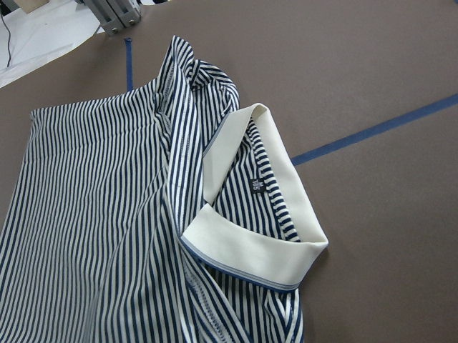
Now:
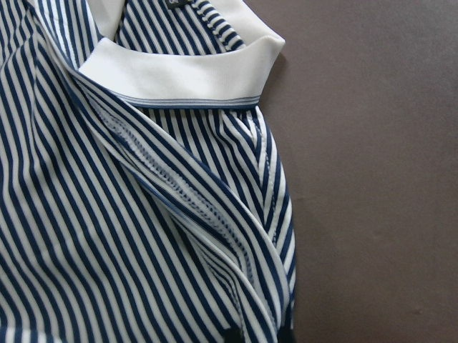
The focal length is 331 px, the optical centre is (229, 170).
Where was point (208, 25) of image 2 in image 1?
[276, 213]
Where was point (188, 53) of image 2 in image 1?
[259, 230]
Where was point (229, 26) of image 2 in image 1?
[290, 219]
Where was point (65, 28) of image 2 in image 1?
[183, 193]
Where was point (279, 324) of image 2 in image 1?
out of view
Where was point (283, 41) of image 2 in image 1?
[325, 243]
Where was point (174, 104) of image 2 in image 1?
[237, 274]
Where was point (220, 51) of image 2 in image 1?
[280, 235]
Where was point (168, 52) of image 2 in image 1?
[246, 224]
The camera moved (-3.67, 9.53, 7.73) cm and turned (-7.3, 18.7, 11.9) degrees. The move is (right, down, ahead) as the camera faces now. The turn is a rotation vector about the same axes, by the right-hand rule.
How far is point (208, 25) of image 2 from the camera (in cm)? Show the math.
In image 1: (276, 213)
Lens distortion: small
With the camera's turn undone = (276, 213) rotated by (7.3, -18.7, -11.9) degrees = (171, 171)
Shift in y = 171 - 25 = 146 px
Pixels from centre = 171 - 170 = 1 px
Depth = (focal length * move down - pixels from centre * move ahead) / shift = (331 * 9.53 - 1 * 7.73) / 146 = (3154.43 - 7.73) / 146 = 3146.7 / 146 = 21.6 cm
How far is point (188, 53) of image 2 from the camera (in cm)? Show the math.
In image 1: (259, 230)
Lens distortion: small
With the camera's turn undone = (259, 230) rotated by (7.3, -18.7, -11.9) degrees = (158, 192)
Shift in y = 192 - 53 = 139 px
Pixels from centre = 192 - 170 = 22 px
Depth = (focal length * move down - pixels from centre * move ahead) / shift = (331 * 9.53 - 22 * 7.73) / 139 = (3154.43 - 170.06) / 139 = 2984.37 / 139 = 21.5 cm
